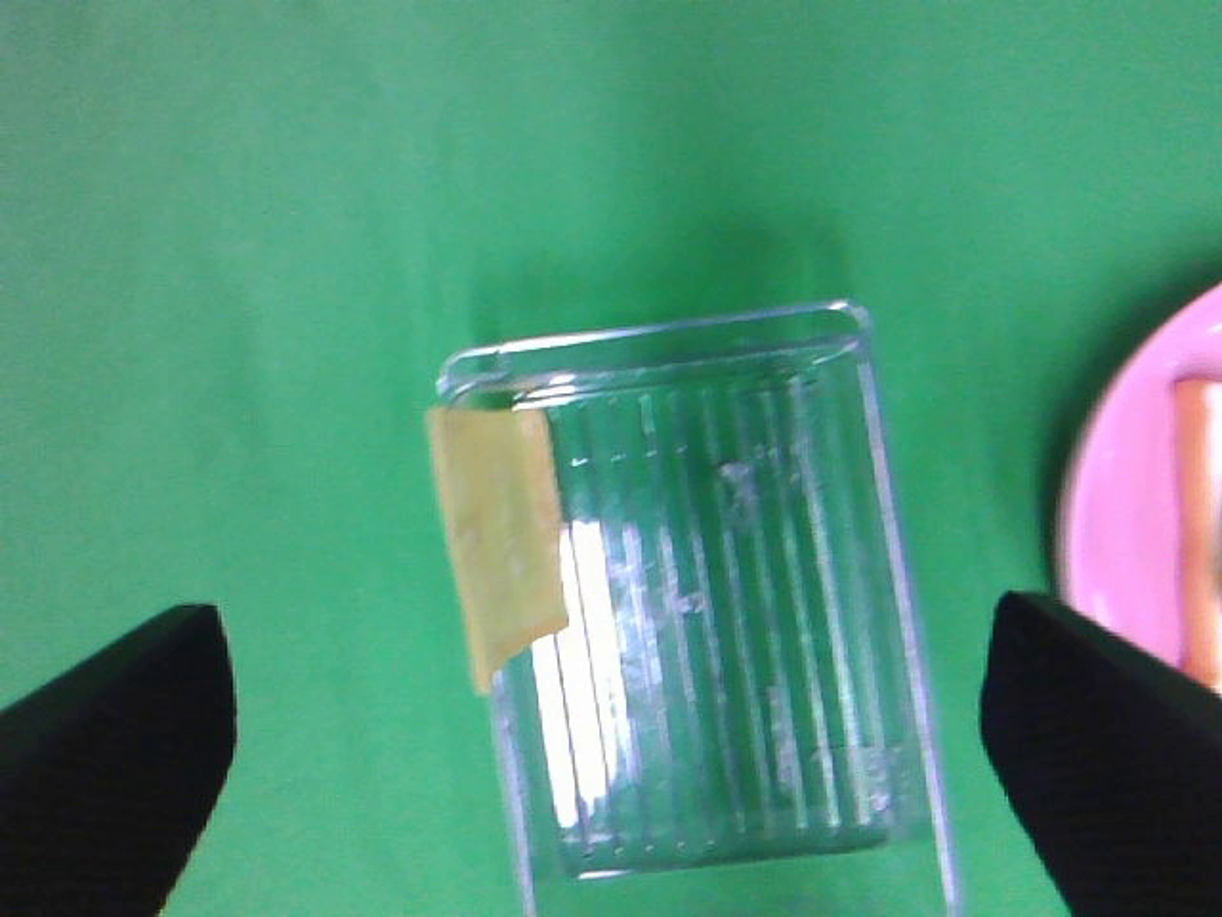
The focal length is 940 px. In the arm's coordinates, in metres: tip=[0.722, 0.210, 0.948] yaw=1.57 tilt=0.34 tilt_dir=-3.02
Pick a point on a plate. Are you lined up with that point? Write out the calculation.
Plate: at (1117, 543)
Going straight down, the gripper lands at: (619, 491)
Error right in the image ≈ 0.170 m
Error up in the image ≈ -0.012 m
Image right, in the arm's axes = (cos(yaw), sin(yaw)) = (cos(1.57), sin(1.57)) = (0.001, 1.000)
Image up, in the arm's axes = (-sin(yaw), cos(yaw)) = (-1.000, 0.001)
Move = error right × image right + error up × image up = 0.170 × (0.001, 1.000) + (-0.012) × (-1.000, 0.001) = (0.012, 0.170) m
Target = tip + move = (0.722, 0.210) + (0.012, 0.170) = (0.734, 0.380) m
Length of the move = √(0.012² + 0.170²) = 0.170 m
Lined up (within 0.02 m)? 0.170 ≥ 0.02, so no
